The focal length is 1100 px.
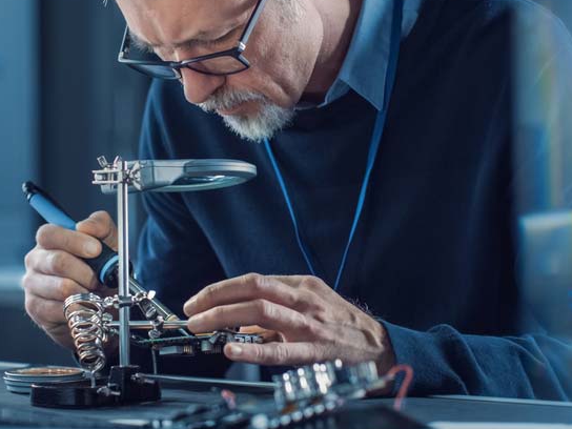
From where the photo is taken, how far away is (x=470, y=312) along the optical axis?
4.81 feet

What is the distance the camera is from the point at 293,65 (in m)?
1.45

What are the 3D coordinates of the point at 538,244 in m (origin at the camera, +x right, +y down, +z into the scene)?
(0.33, 0.04, 1.43)

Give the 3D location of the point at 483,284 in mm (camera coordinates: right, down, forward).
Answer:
(263, 93, 1475)

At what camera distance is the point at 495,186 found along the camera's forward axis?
146cm

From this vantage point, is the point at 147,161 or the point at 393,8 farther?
the point at 393,8

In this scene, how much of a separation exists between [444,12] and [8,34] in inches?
122

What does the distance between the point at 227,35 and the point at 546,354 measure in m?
0.52

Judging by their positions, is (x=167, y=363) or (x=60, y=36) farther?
(x=60, y=36)

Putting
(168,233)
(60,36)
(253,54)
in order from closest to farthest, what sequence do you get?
(253,54), (168,233), (60,36)

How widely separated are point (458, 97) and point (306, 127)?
0.21 m

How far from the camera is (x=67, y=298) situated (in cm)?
111

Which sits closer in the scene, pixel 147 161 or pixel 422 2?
pixel 147 161

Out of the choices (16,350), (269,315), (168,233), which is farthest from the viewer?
(16,350)

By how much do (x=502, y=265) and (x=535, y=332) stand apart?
6.3 inches

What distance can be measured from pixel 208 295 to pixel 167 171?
4.7 inches

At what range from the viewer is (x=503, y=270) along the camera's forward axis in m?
1.49

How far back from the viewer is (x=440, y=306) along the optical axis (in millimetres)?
1474

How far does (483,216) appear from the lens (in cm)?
146

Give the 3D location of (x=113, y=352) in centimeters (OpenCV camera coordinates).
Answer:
(-17, 14, 110)

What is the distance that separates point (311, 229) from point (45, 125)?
314 centimetres

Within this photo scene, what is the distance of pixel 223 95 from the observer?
139 cm

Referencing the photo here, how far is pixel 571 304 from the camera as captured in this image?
4.45 ft
